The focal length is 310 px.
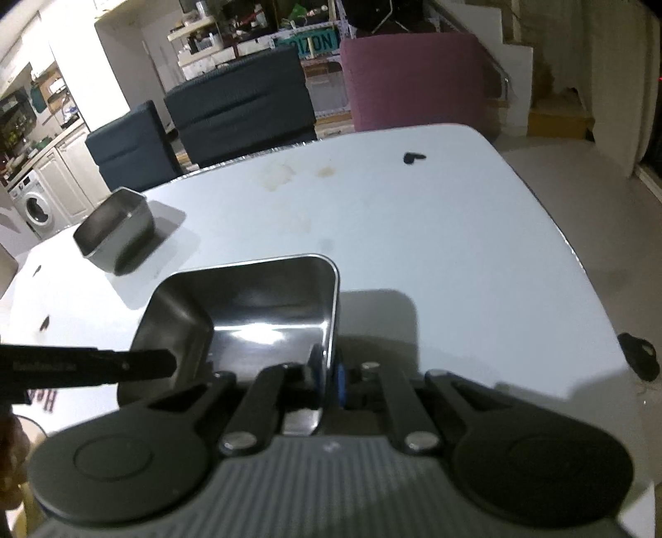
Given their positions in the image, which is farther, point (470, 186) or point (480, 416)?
point (470, 186)

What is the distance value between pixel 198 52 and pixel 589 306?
207.2 cm

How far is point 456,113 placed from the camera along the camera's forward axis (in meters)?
1.417

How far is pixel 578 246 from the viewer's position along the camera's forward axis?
3.458 feet

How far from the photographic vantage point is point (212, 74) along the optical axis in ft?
2.039

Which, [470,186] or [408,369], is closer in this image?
[408,369]

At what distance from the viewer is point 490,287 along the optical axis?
202 mm

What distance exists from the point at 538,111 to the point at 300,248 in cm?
218.4

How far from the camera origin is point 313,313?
0.617 ft

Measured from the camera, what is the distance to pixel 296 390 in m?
0.095

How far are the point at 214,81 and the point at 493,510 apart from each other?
0.882 meters

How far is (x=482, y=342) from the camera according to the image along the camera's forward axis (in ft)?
0.587

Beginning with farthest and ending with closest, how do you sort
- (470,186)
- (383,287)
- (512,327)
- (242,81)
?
(242,81)
(470,186)
(383,287)
(512,327)

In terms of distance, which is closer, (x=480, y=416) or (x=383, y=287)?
(x=480, y=416)

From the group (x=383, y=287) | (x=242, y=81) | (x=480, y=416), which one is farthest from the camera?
(x=242, y=81)

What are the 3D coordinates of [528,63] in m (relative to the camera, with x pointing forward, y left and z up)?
(1.238, -1.218, 1.353)

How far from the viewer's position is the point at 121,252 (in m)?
0.292

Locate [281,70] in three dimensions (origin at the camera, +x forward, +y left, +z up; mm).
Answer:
(649, 126, 544)

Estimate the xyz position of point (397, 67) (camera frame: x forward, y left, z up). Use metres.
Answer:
(1.220, -0.328, 1.055)

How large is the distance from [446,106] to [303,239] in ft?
5.172

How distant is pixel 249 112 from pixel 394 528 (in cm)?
87.4

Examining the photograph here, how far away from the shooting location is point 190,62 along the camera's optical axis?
137.8cm

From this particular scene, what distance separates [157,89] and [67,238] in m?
1.955
